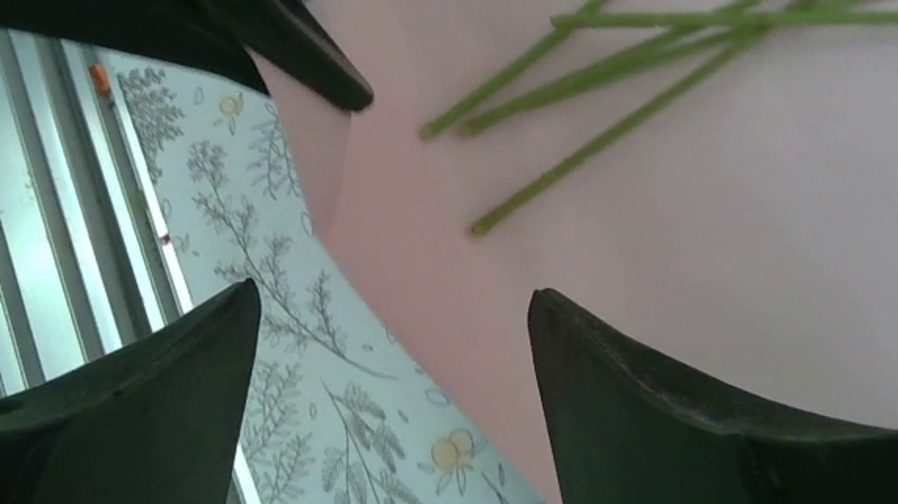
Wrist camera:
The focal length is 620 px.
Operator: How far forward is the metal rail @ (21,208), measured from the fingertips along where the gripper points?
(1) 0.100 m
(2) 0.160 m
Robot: 1
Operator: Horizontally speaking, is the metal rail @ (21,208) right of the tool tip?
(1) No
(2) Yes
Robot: 1
